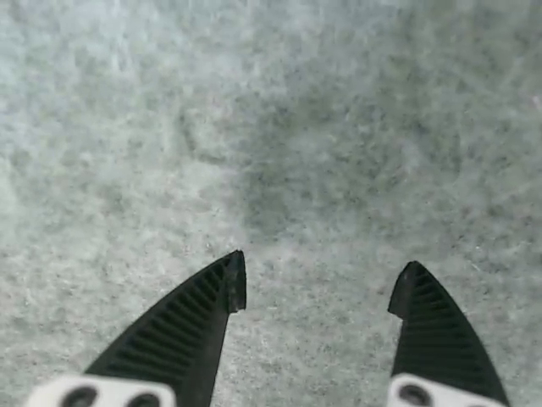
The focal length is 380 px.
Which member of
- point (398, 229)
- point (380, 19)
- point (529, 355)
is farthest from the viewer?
point (529, 355)

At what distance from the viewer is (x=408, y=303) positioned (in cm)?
10.5

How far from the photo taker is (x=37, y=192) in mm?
123

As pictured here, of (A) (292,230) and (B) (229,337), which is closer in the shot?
(A) (292,230)

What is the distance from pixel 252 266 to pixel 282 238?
1.5 centimetres

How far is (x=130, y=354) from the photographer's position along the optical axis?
0.082m

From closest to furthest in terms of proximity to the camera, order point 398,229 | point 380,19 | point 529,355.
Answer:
point 380,19 → point 398,229 → point 529,355

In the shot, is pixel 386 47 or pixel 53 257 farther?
pixel 53 257

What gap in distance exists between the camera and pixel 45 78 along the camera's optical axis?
10.7cm

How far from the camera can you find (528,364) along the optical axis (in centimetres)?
14.9

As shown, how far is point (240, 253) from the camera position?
120mm

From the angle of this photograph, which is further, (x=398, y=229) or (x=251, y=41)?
(x=398, y=229)

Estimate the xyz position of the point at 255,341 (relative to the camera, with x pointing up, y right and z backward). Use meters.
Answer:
(-0.053, -0.009, -0.148)

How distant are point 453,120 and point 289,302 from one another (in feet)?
0.266

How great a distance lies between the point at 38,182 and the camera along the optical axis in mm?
121

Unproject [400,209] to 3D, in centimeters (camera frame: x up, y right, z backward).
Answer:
(-0.2, 3.9, -12.2)

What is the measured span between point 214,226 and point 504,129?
0.092 meters

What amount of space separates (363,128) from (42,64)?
0.092m

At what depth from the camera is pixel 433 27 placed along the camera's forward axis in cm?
10.0

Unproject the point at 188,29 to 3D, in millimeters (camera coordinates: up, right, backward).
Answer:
(46, -24, -101)

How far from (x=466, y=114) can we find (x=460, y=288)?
6.2 centimetres

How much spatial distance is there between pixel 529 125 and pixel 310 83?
2.53 inches

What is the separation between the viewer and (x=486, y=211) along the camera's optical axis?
0.400 feet
